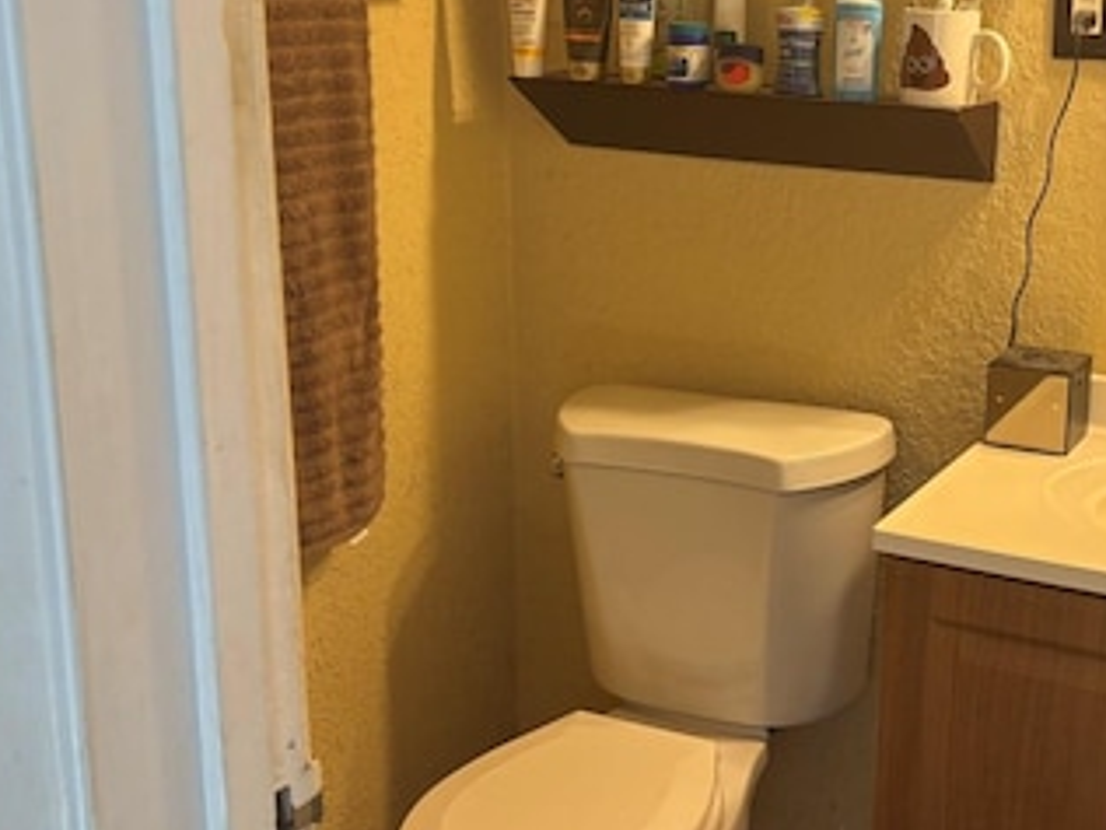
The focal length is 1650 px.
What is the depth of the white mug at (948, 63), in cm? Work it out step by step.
Endpoints: (898, 61), (1013, 61)
Physical size ~ 13.6 cm
Apparent size = 1013 - 898 = 115 px
Distance = focal length * physical size / apparent size = 1650 * 13.6 / 115 = 195.1 cm
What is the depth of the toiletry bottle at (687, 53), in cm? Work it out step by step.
Endpoints: (687, 21), (687, 85)
Physical size ~ 8.0 cm
Apparent size = 85 - 21 = 64 px
Distance = focal length * physical size / apparent size = 1650 * 8.0 / 64 = 206.2 cm
